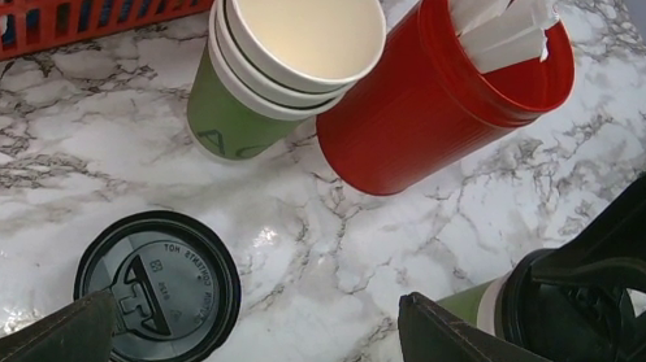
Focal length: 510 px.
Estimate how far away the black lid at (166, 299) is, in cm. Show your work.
True span ~ 9.2 cm
Edges: (119, 220), (202, 358)
Span in pixels = sqrt((202 - 119)**2 + (358 - 220)**2) = 161 px
Distance from the camera = focal length * true span / span in pixels = 510 * 9.2 / 161 = 29.1 cm
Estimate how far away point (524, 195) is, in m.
0.50
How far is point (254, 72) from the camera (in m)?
0.25
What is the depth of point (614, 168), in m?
0.58
